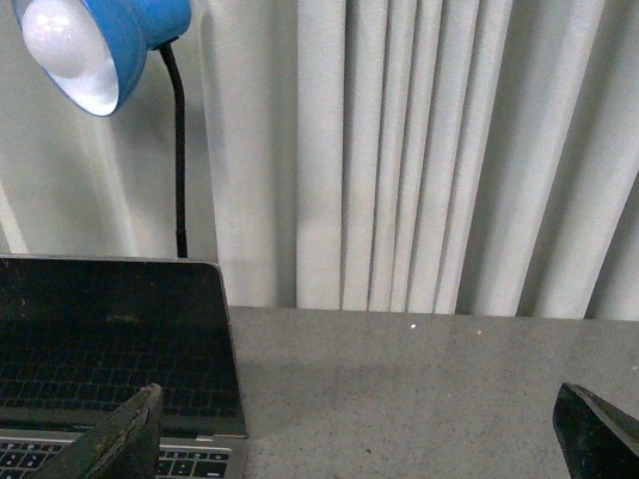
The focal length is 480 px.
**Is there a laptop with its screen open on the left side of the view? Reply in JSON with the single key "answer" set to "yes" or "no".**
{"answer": "yes"}

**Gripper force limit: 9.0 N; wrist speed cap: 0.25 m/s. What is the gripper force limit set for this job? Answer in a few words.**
9.0 N

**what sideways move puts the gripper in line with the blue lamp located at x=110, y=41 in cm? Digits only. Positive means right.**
-15.4

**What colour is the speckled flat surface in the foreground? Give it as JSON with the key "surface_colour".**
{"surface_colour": "grey"}

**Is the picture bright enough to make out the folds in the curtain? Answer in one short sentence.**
Yes, the light is good enough to see the curtain's folds clearly.

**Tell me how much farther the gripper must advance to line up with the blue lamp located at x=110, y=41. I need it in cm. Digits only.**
30.6

